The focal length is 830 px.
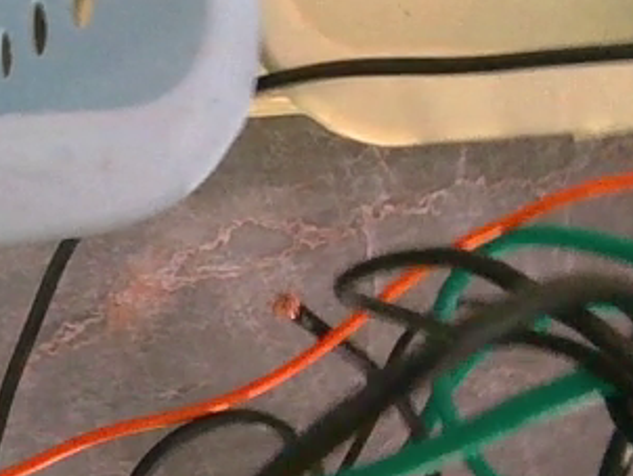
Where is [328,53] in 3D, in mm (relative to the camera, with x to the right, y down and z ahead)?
(1, -20, 89)

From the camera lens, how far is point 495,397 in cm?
22.3

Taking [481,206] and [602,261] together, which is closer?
[481,206]

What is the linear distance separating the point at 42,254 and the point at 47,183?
0.294ft

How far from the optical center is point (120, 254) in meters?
0.16

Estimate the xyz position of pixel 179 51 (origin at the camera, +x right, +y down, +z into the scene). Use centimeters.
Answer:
(-1.3, -1.8, 7.9)

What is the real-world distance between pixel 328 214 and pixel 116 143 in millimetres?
123

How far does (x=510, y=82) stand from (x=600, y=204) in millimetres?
154

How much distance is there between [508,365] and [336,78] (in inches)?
6.00

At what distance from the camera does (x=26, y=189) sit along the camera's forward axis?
2.61 inches

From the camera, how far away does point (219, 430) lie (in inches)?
6.84

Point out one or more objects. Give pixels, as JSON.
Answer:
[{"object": "black strand", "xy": [290, 462]}]

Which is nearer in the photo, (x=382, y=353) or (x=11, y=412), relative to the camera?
(x=11, y=412)

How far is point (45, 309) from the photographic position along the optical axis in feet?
0.50

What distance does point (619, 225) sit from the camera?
25.4 cm

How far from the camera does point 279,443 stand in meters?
0.18

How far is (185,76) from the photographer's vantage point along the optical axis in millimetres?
76

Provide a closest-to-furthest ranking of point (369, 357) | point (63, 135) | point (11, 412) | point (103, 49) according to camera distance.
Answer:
1. point (63, 135)
2. point (103, 49)
3. point (11, 412)
4. point (369, 357)
